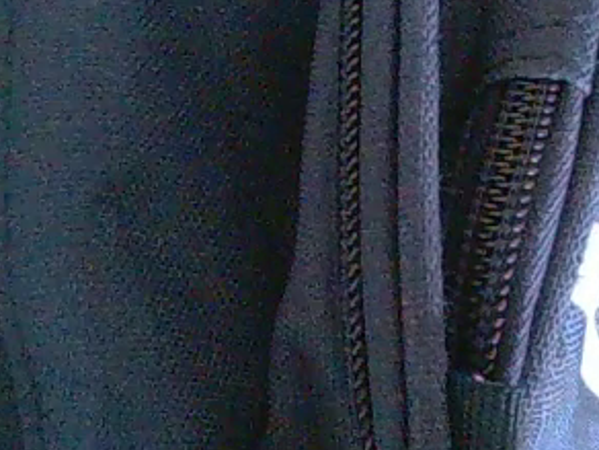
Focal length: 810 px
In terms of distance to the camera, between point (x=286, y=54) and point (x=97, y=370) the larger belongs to point (x=286, y=54).
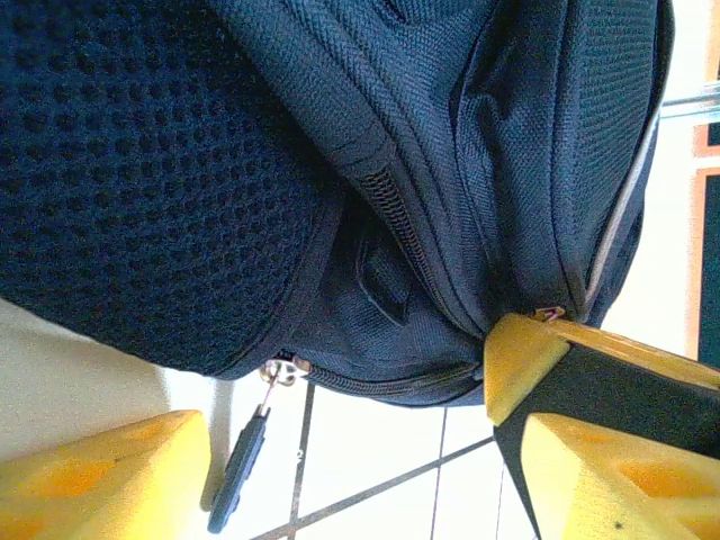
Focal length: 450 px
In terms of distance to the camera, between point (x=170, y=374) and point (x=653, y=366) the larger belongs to point (x=653, y=366).
